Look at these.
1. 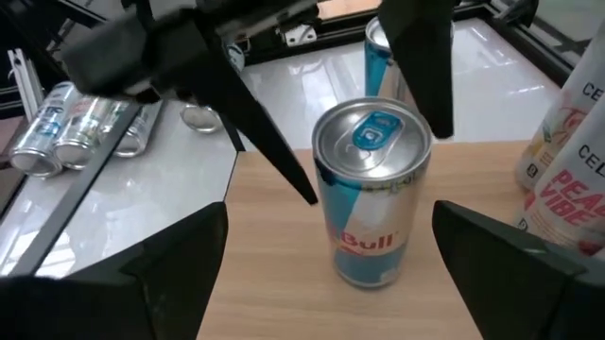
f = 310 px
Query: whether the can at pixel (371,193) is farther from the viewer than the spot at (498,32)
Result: nope
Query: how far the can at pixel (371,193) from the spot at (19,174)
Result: Looks like 20.7 in.
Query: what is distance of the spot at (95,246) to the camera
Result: About 13.4 in from the camera.
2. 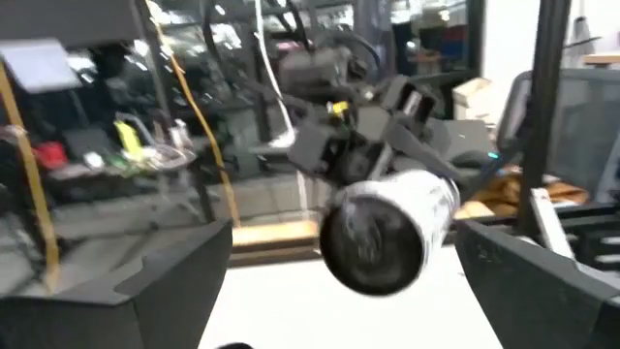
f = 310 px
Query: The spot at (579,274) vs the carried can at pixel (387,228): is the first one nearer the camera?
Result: yep
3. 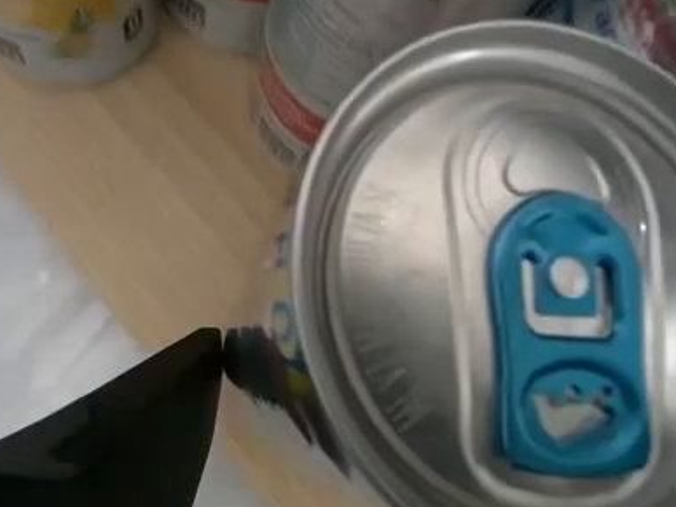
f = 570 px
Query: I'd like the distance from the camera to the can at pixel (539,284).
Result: The camera is 2.3 in from the can at pixel (539,284).
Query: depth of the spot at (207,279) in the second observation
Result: Estimated at 3.4 in.
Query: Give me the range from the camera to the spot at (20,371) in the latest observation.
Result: About 7.7 in from the camera.
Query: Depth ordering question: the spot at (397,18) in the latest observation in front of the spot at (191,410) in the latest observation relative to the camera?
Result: nope
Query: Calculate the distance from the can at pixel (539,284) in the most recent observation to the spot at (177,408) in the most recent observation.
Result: 2.0 in
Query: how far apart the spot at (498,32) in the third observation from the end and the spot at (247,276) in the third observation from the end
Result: My estimate is 19.7 in.
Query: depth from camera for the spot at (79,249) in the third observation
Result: Somewhere near 6.5 in.
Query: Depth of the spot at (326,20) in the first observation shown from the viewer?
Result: Its depth is about 21.0 in.
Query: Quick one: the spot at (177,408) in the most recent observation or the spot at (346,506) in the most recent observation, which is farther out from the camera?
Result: That's the spot at (346,506) in the most recent observation.
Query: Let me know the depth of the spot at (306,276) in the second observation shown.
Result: The camera is 24.6 in from the spot at (306,276) in the second observation shown.
